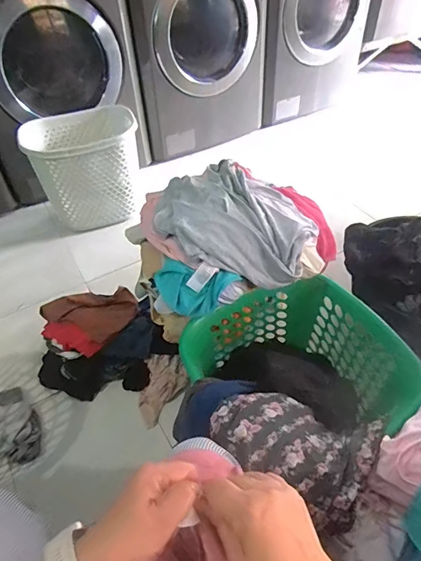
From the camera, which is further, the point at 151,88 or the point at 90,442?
the point at 151,88

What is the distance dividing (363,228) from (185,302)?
73.2 centimetres

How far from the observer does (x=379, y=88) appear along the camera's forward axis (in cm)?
232.5

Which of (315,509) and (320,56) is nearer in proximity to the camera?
(315,509)

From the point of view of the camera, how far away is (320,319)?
3.194 ft

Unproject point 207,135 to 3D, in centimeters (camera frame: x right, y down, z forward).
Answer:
(-1.4, -73.4, 203.4)

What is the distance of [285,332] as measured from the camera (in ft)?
3.416

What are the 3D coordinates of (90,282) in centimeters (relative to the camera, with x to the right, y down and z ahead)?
(-46.6, 0.6, 156.2)

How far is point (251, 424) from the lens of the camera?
2.131 ft

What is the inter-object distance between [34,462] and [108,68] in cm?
147.6

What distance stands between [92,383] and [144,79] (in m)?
1.350

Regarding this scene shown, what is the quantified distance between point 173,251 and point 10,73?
4.141 feet

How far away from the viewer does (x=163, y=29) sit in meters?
1.684

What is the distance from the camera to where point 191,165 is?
2.052 m

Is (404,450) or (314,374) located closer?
(404,450)

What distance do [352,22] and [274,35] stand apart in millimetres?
482

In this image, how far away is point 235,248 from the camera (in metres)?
0.803

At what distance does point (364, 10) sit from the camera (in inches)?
81.57

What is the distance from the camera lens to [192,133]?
1990mm

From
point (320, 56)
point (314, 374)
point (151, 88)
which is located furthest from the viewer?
point (320, 56)

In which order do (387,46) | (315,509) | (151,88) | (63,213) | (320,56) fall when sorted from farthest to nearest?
1. (387,46)
2. (320,56)
3. (151,88)
4. (63,213)
5. (315,509)

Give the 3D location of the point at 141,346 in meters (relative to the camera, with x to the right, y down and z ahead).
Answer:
(-0.210, 0.201, 1.224)

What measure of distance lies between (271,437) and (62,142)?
1519mm
